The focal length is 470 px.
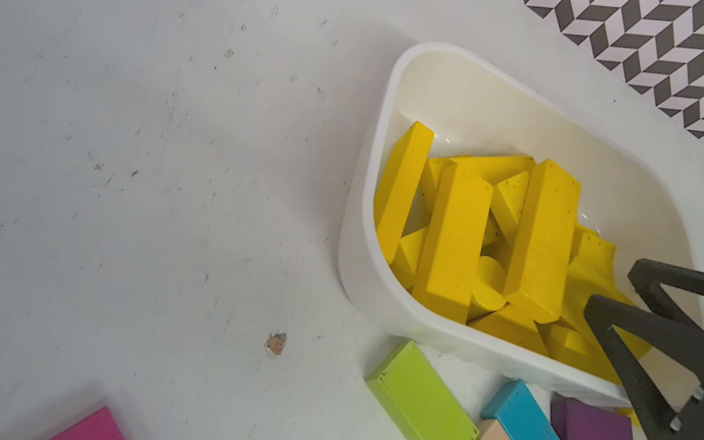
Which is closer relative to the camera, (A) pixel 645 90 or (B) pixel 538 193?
(B) pixel 538 193

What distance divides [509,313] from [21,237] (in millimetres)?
244

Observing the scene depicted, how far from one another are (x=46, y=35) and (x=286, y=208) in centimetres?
14.6

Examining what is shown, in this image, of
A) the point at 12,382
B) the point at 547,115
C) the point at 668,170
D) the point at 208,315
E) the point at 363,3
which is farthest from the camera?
the point at 668,170

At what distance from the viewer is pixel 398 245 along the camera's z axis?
0.861 feet

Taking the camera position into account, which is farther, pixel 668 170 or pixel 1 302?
pixel 668 170

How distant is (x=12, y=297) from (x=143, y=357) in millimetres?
56

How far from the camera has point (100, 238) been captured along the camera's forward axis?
0.224 metres

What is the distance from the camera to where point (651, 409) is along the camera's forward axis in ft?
0.713

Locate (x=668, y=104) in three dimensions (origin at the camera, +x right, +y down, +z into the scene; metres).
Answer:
(0.368, -0.127, 0.513)

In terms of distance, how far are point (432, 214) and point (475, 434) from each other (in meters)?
0.115

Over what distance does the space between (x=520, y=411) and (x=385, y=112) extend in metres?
0.183

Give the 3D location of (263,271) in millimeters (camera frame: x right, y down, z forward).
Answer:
(-45, 25, 251)

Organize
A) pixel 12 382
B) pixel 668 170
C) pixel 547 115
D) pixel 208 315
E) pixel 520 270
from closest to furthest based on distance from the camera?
pixel 12 382, pixel 208 315, pixel 520 270, pixel 547 115, pixel 668 170

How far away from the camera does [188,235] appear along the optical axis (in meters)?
0.241

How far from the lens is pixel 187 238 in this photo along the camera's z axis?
9.45 inches

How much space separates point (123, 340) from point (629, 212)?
0.354 metres

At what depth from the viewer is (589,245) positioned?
29.9 cm

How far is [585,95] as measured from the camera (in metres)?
0.458

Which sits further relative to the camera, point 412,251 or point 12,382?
point 412,251

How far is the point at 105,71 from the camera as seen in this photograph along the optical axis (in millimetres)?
250

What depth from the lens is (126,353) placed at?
0.702ft

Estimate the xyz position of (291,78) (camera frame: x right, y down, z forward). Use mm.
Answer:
(-37, -85, 299)
